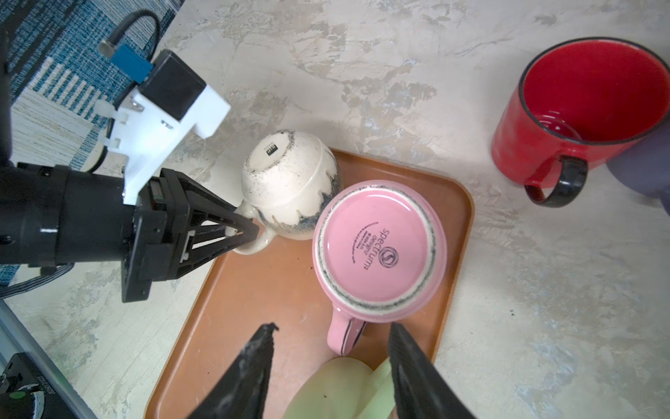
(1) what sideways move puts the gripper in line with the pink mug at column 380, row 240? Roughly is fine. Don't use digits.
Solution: thirty-three millimetres to the right
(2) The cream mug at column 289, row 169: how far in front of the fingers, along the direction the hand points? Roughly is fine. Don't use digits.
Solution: one hundred thirty-six millimetres
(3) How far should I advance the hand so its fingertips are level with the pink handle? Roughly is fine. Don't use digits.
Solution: fifty-three millimetres
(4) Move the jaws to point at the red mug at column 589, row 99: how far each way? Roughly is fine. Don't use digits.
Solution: two hundred thirty-nine millimetres to the right; seventy-three millimetres up
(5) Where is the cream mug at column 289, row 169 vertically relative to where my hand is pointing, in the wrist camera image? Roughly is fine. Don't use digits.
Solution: twenty-two millimetres up
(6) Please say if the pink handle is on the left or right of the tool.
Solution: right
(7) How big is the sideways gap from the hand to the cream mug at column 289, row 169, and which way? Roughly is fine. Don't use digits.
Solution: thirty-four millimetres to the left
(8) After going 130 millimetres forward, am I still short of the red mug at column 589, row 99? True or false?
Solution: true
